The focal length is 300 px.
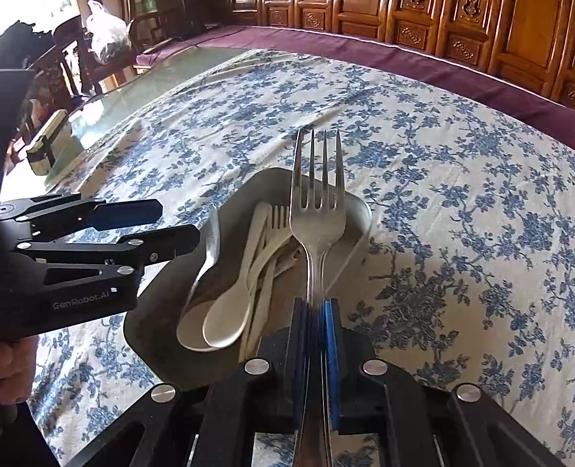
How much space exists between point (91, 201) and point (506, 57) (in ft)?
4.059

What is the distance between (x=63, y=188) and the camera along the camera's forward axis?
41.9cm

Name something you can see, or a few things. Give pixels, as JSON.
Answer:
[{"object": "metal fork", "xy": [317, 208]}]

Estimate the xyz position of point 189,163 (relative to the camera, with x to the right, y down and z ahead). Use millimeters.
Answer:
(-138, -98, 400)

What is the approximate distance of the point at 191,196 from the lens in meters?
0.354

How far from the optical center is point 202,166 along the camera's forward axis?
39.1cm

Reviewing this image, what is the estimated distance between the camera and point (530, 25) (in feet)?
1.951

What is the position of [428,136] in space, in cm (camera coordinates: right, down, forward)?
(20.2, -14.3, 38.7)

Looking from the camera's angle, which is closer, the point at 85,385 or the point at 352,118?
the point at 85,385

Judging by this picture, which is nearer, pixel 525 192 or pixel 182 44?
pixel 525 192

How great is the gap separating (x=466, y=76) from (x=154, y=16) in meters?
1.618

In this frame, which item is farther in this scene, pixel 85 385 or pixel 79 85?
pixel 79 85

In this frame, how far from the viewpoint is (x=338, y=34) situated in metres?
1.122

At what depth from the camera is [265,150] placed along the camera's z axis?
1.296 feet

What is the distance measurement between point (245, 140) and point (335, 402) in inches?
15.55

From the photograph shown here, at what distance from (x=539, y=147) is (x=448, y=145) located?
19.8 cm

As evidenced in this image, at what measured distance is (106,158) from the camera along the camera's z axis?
431mm

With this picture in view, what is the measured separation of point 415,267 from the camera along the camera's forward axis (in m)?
0.262
